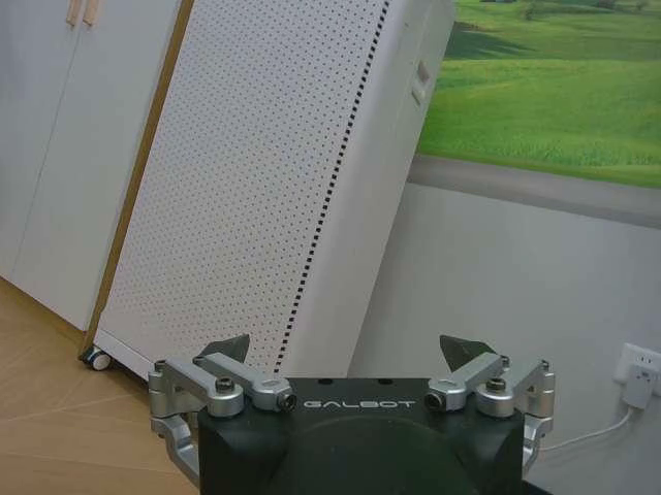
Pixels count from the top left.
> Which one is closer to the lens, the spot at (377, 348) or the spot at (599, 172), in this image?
Going with the spot at (599, 172).
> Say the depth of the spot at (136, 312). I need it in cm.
Its depth is about 92.2 centimetres.
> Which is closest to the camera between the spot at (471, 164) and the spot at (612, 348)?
The spot at (612, 348) is nearer.
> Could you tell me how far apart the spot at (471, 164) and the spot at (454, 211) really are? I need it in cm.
It's about 13.3 centimetres.
